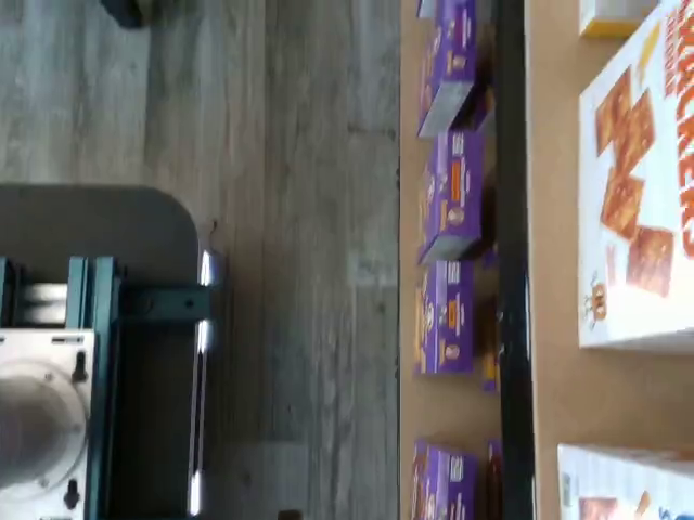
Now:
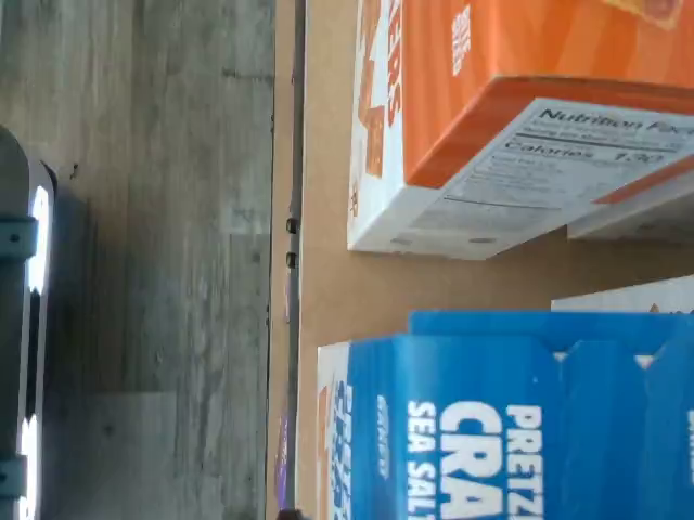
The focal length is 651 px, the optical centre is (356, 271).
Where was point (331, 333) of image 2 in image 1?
[566, 431]
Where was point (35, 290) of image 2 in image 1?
[200, 348]
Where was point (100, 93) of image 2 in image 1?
[236, 155]
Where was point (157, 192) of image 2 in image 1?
[289, 247]
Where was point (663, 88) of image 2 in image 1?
out of view
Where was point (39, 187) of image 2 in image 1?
[204, 255]
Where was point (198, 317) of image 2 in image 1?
[328, 368]
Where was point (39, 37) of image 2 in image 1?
[180, 104]
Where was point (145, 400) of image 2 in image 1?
[280, 449]
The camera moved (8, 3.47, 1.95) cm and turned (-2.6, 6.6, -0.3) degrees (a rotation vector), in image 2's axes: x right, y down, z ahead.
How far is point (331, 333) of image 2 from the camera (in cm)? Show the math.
Match in image 1: (566, 431)
Lens distortion: small
With the camera's turn undone = (566, 431) rotated by (2.6, -6.6, 0.3) degrees = (483, 397)
Shift in x = 483 - 331 = 152 px
Pixels from centre = 483 - 356 = 127 px
Depth = (focal length * move right - pixels from centre * move ahead) / shift = (651 * 8 - 127 * 1.95) / 152 = (5208 - 247.65) / 152 = 4960.35 / 152 = 32.6 cm
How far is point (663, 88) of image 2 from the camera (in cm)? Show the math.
Match in image 1: out of view, so can't triangulate
Depth by eye ≈ 13.0 cm
